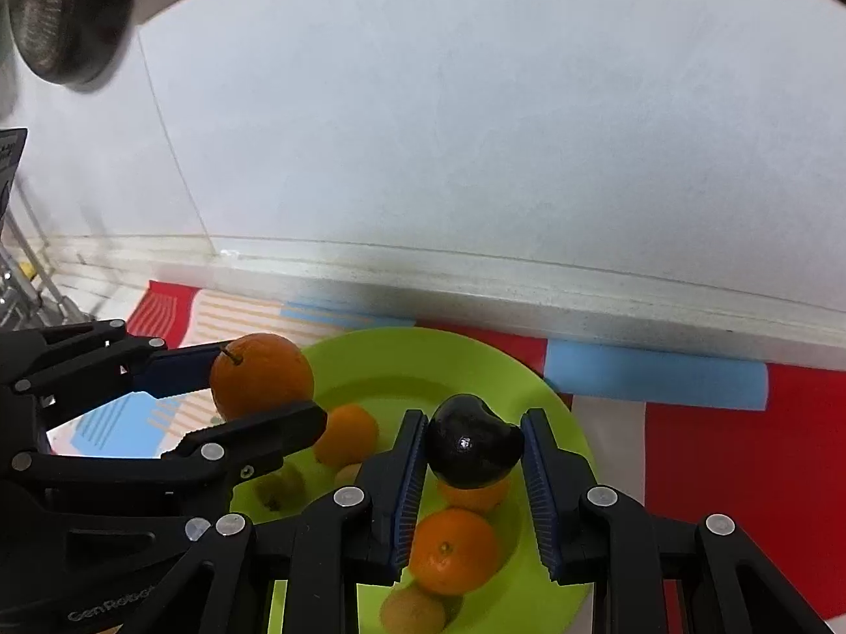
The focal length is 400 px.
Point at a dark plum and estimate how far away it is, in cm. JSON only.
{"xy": [473, 440], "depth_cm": 10.6}
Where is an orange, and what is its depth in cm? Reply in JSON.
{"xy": [262, 375], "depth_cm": 12.4}
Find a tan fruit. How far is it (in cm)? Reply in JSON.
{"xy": [411, 614], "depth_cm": 13.2}
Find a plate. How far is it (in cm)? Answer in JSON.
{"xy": [534, 621], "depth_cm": 13.6}
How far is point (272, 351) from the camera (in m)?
0.130
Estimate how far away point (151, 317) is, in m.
0.280
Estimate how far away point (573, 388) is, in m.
0.231
